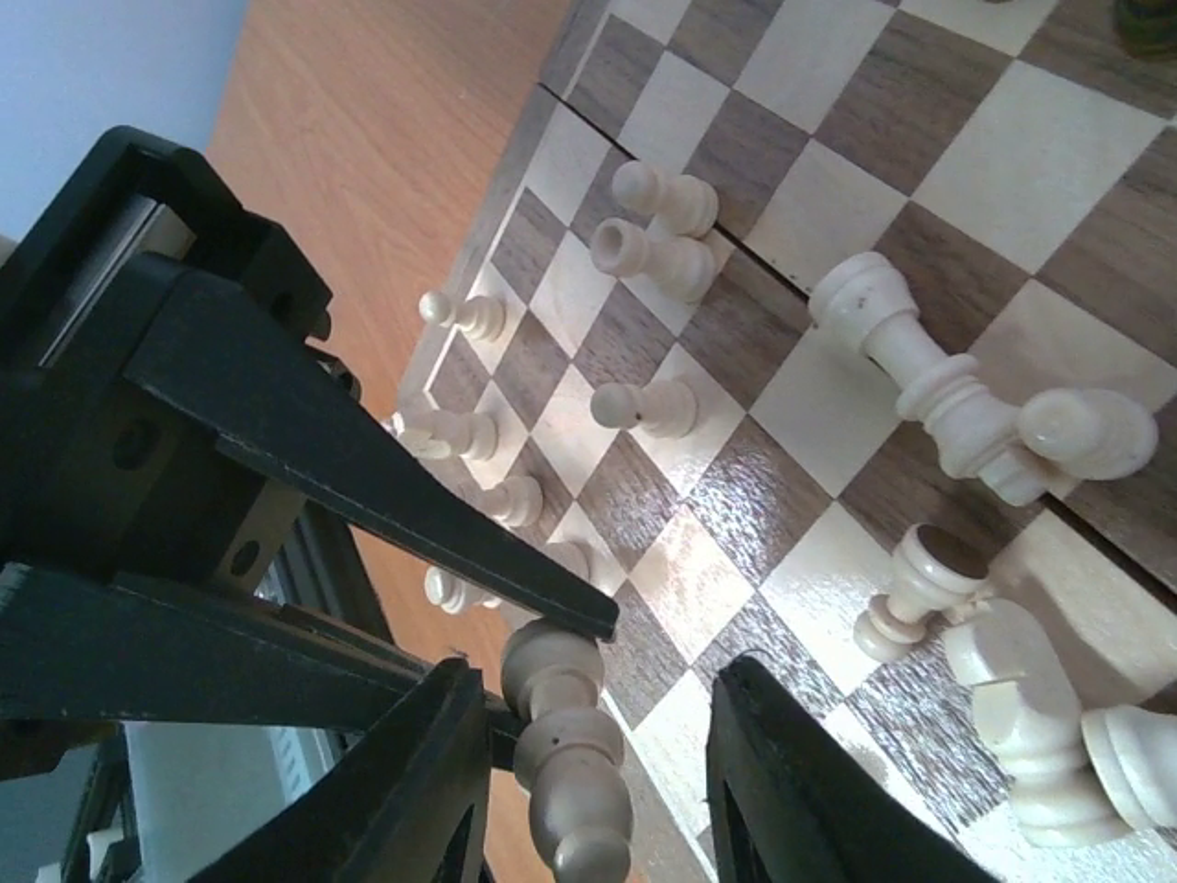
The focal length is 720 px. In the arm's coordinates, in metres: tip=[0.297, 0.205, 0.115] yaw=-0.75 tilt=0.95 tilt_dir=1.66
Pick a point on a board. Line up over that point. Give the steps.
Board: pixel (982, 142)
Spot straight below the gripper: (597, 695)
Offset right in the image ≈ 0.028 m
Offset up in the image ≈ 0.097 m
Image right, in the arm's axes = (cos(yaw), sin(yaw)) = (cos(-0.75), sin(-0.75)) = (0.732, -0.682)
Image up, in the arm's axes = (-sin(yaw), cos(yaw)) = (0.682, 0.732)
Move = offset right * image right + offset up * image up = 0.028 * (0.732, -0.682) + 0.097 * (0.682, 0.732) = (0.087, 0.052) m
Goal = tip + move = (0.297, 0.205) + (0.087, 0.052) = (0.384, 0.257) m
Distance to move = sqrt(0.087^2 + 0.052^2) = 0.101 m
Lined up before moving (within 0.02 m)? 0.101 >= 0.02, so no
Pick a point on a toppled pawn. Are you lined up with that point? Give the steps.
Toppled pawn: pixel (664, 409)
Spot straight below the gripper: (597, 695)
Offset right in the image ≈ -0.046 m, ignoring height (the point only appears right of the landing spot because of the viewpoint)
Offset up in the image ≈ 0.053 m
Image right, in the arm's axes = (cos(yaw), sin(yaw)) = (cos(-0.75), sin(-0.75)) = (0.732, -0.682)
Image up, in the arm's axes = (-sin(yaw), cos(yaw)) = (0.682, 0.732)
Move = offset right * image right + offset up * image up = -0.046 * (0.732, -0.682) + 0.053 * (0.682, 0.732) = (0.002, 0.070) m
Goal = tip + move = (0.297, 0.205) + (0.002, 0.070) = (0.299, 0.275) m
Distance to move = sqrt(0.002^2 + 0.070^2) = 0.070 m
Lined up (within 0.02 m)? 0.070 >= 0.02, so no
